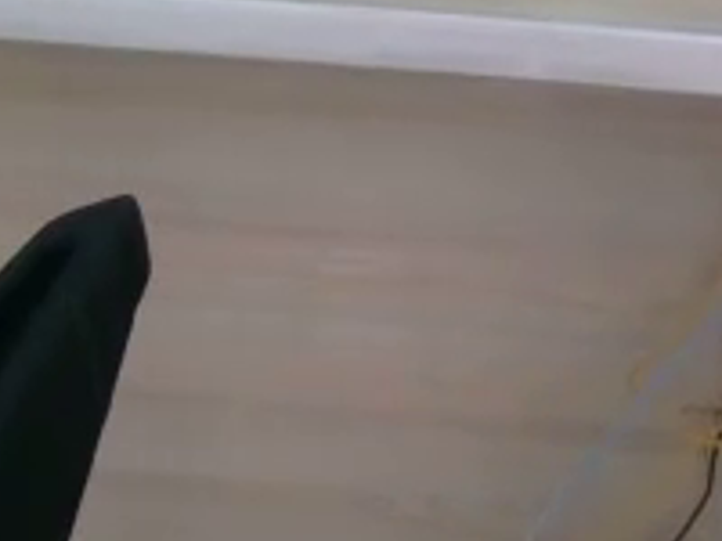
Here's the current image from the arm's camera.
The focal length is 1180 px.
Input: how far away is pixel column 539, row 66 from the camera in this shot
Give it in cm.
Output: 32.8
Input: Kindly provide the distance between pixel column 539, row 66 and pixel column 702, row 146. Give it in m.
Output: 0.543
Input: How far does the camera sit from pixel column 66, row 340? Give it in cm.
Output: 11.2
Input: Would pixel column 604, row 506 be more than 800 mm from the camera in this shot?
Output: Yes.
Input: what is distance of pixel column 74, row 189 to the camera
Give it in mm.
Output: 945
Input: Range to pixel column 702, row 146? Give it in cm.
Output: 83.3
